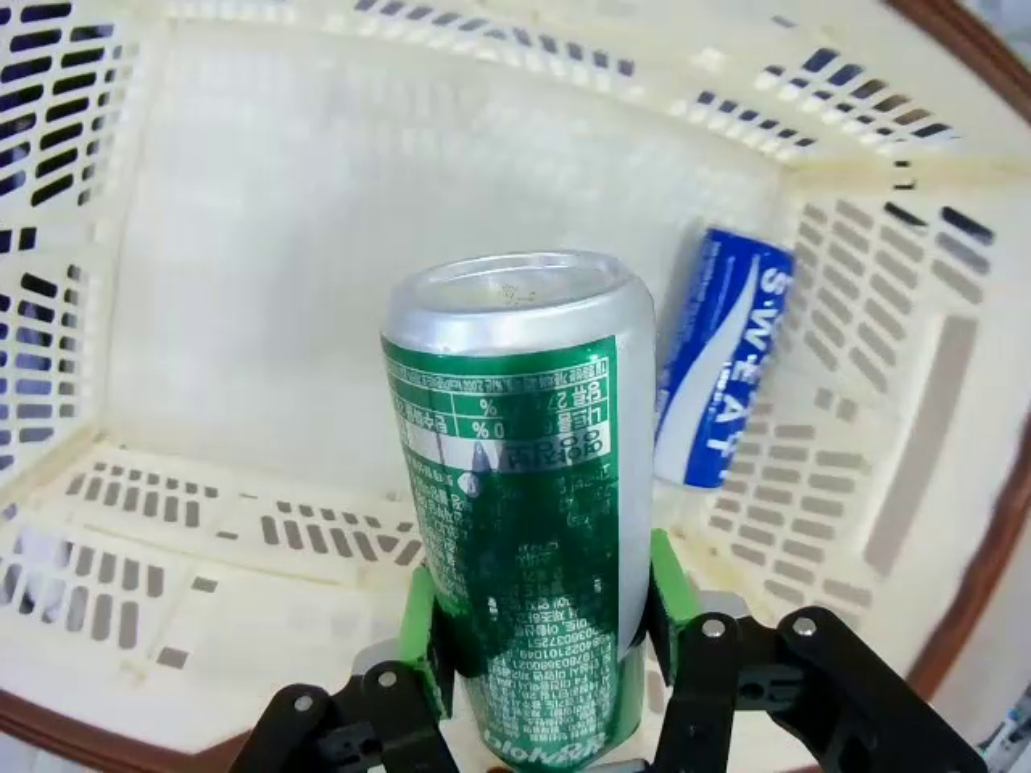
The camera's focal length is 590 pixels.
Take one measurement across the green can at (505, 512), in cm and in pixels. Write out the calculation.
Real size ≈ 4.4 cm
Edges: (416, 512), (650, 512)
Apparent size = 650 - 416 = 234 px
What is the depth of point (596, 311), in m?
0.088
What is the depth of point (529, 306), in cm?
8.7
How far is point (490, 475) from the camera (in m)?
0.093
